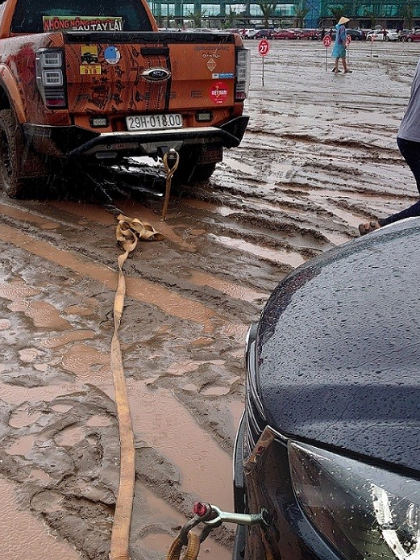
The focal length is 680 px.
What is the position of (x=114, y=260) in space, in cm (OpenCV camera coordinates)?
(-70, -15, 497)

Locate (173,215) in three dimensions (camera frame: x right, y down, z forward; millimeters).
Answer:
(-327, -581, 6091)

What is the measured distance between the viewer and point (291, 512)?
1.39 meters

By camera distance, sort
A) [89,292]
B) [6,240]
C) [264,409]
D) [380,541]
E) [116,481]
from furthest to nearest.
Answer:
[6,240] > [89,292] > [116,481] > [264,409] > [380,541]

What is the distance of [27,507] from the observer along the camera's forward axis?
2440 mm

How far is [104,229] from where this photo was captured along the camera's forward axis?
572cm

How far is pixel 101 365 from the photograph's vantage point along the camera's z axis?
3448mm

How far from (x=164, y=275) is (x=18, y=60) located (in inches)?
103

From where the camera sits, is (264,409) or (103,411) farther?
(103,411)

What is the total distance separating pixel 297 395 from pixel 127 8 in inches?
263

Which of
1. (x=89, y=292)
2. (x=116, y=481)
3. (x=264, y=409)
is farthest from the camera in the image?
(x=89, y=292)

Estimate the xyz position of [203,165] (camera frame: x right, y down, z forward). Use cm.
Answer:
(-7, -119, 711)

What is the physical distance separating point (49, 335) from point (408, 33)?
199 ft

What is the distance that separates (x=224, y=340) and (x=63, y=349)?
0.87 meters

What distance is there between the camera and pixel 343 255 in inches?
90.8

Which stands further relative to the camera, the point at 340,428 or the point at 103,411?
the point at 103,411

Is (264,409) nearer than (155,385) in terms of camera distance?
Yes

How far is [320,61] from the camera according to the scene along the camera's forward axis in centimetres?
2746

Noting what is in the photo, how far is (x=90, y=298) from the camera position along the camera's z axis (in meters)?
4.29

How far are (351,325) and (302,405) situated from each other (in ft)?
1.01

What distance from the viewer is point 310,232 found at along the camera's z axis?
18.0ft

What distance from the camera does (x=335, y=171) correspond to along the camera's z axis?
24.9 feet

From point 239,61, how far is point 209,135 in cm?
74
